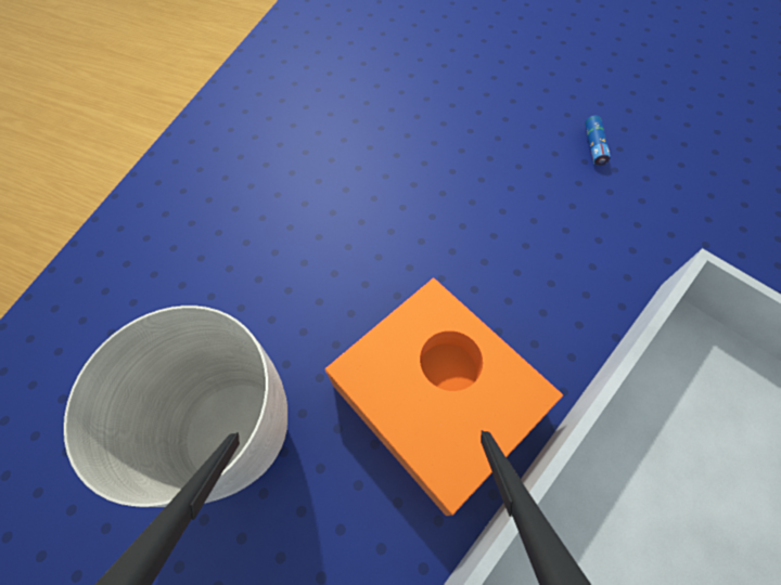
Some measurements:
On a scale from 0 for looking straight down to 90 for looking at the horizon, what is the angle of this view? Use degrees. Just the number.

27

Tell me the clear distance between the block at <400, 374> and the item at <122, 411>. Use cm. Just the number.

2.8

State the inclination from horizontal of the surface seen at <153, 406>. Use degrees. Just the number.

79

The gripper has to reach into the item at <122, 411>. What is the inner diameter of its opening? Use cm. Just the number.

9.3

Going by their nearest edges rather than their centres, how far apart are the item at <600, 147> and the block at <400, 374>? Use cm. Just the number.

20.7

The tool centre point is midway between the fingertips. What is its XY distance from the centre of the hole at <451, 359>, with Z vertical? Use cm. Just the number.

8.1

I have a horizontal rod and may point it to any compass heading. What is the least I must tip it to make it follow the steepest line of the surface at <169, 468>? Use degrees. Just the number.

74

